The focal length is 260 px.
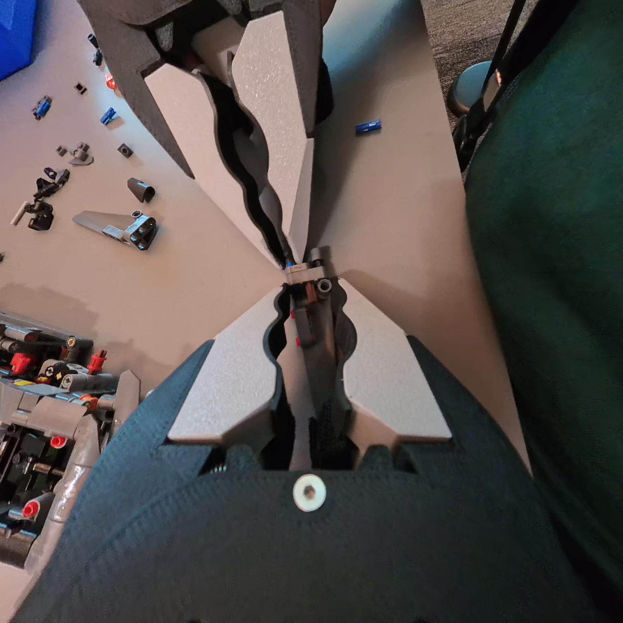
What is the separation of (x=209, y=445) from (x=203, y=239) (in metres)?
0.16

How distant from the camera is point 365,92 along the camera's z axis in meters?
0.18

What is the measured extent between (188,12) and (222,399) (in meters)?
0.14

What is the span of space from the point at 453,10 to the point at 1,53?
60.39 inches

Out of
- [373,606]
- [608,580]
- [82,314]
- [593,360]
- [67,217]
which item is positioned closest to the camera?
[373,606]

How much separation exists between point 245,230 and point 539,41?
5.66 inches

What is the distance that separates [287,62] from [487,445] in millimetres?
145

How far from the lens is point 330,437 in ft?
0.44

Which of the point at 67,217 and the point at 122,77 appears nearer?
the point at 122,77

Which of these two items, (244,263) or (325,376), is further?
(244,263)

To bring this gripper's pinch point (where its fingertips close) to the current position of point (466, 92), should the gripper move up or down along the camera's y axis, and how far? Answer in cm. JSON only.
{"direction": "up", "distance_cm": 75.6}

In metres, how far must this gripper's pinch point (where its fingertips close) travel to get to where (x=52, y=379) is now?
0.16

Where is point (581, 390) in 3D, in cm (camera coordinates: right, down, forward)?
(9.4, 2.8, 9.1)

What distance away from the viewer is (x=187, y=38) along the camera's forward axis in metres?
0.11

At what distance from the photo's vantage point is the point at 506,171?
4.44 inches

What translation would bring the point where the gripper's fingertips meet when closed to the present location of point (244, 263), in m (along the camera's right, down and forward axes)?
(-0.044, -0.016, 0.020)

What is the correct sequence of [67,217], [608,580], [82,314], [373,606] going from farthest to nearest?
[67,217], [82,314], [608,580], [373,606]

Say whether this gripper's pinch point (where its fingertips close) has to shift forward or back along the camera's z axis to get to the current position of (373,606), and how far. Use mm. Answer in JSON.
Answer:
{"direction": "back", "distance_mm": 114}

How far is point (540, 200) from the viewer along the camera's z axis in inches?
3.83

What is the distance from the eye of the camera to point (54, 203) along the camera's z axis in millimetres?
229

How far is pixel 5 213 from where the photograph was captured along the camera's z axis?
0.24m

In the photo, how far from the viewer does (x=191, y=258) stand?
0.18m

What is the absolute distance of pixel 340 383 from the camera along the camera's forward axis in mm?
76

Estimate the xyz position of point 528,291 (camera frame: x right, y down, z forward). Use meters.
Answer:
(0.088, -0.008, 0.106)

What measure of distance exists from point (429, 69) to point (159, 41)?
16.0 centimetres

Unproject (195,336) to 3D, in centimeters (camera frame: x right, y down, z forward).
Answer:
(-7.5, 1.6, 16.8)

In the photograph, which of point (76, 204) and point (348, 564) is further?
point (76, 204)
